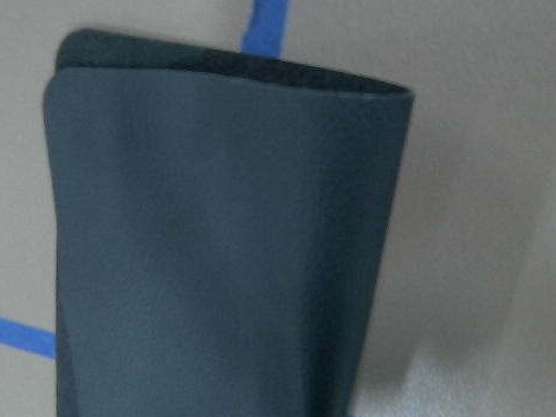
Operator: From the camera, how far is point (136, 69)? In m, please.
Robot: Close to 0.141m.
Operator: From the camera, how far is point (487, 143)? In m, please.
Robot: Close to 0.131m.
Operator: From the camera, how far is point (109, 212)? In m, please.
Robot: Close to 0.151m.
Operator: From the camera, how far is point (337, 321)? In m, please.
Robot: Close to 0.142m.
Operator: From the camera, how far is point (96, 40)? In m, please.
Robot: Close to 0.144m.
